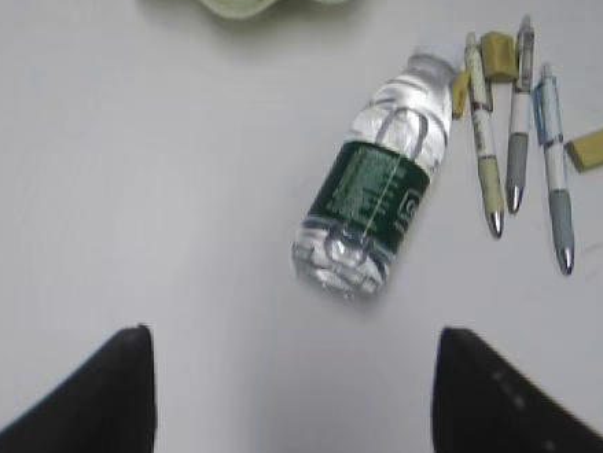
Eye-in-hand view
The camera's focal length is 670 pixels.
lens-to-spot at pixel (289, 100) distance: 44.9 cm
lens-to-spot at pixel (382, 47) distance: 46.3 cm
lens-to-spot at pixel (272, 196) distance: 43.3 cm
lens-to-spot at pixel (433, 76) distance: 42.7 cm
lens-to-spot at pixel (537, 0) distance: 48.0 cm
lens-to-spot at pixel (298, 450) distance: 40.1 cm
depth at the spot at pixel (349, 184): 38.7 cm
